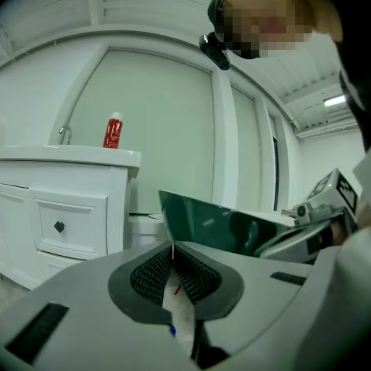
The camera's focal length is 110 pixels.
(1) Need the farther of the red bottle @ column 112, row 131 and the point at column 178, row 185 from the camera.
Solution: point at column 178, row 185
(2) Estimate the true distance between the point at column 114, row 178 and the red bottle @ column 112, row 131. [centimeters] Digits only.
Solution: 20.9
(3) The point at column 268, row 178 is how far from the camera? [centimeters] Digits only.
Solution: 155.9
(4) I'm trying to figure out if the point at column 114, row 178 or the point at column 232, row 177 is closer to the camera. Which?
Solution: point at column 114, row 178
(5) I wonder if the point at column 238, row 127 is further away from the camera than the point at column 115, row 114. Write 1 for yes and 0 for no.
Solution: 1
